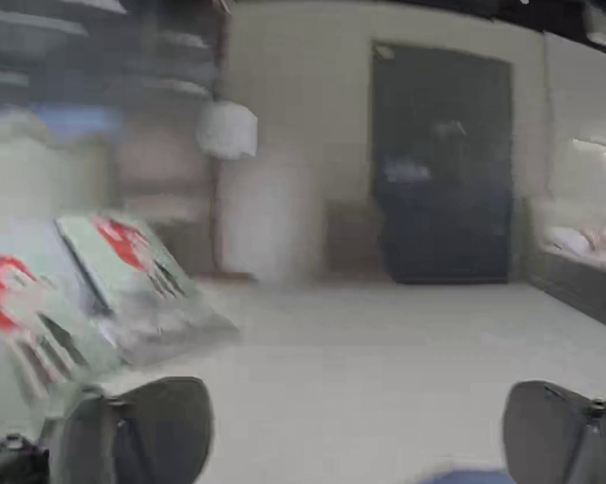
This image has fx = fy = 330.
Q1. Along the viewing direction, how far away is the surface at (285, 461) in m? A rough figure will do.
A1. 0.4 m

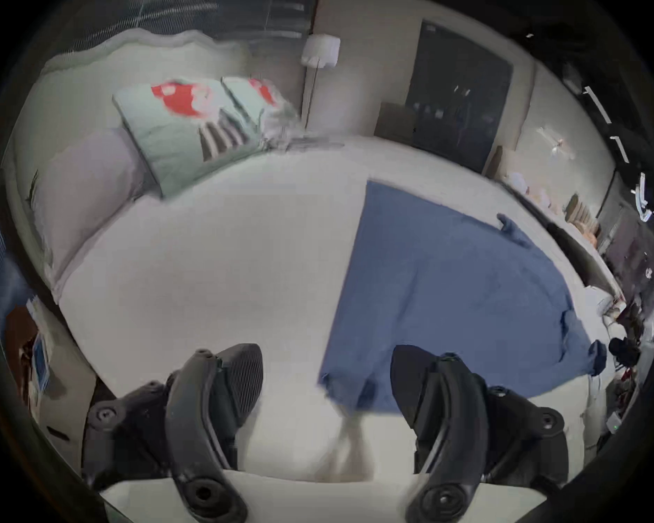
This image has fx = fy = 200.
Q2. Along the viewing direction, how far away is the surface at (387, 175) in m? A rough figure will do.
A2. 0.6 m

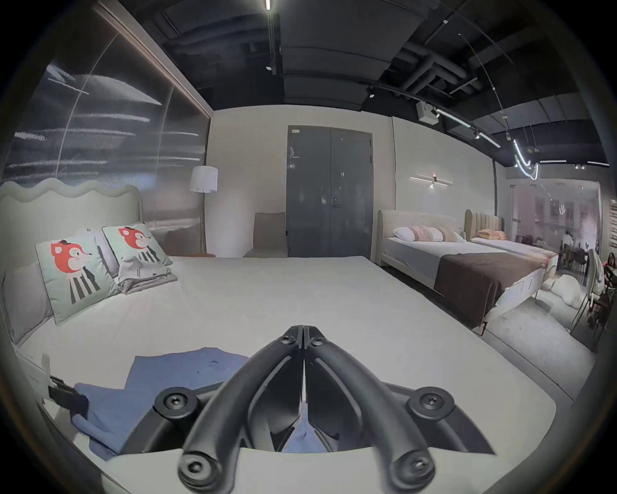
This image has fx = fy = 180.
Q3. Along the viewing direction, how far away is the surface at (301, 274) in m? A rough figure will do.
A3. 1.0 m

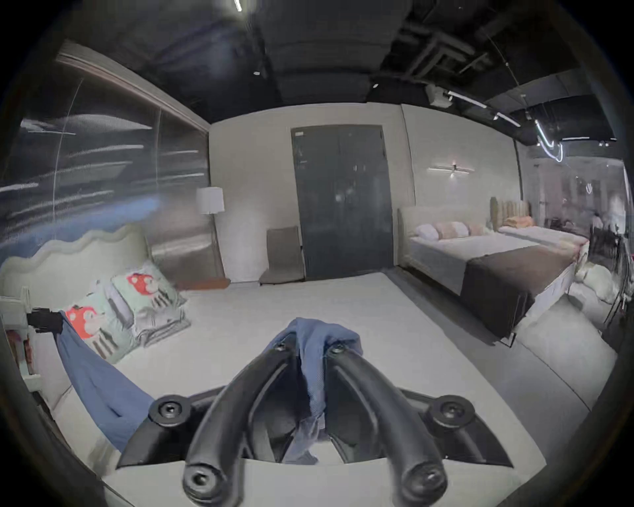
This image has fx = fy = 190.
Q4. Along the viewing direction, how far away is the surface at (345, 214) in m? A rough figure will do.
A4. 2.8 m

